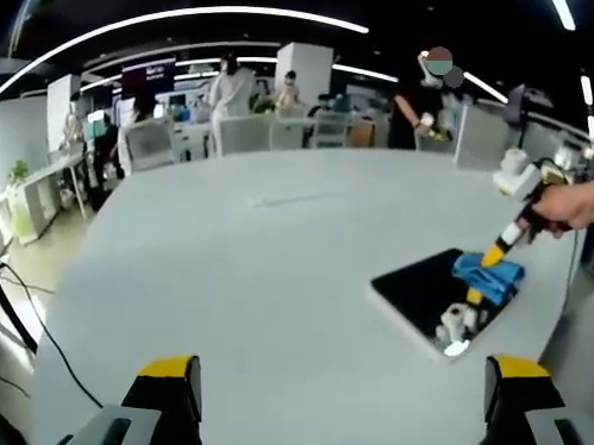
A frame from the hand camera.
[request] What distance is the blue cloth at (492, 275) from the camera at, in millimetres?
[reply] 307 mm
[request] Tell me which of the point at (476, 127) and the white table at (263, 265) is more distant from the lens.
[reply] the point at (476, 127)
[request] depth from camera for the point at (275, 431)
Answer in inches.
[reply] 6.5 in
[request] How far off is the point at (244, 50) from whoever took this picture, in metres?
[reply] 4.524 m
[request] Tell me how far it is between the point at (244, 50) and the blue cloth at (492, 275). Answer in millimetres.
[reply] 5912 mm
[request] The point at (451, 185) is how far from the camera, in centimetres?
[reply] 85.3 cm
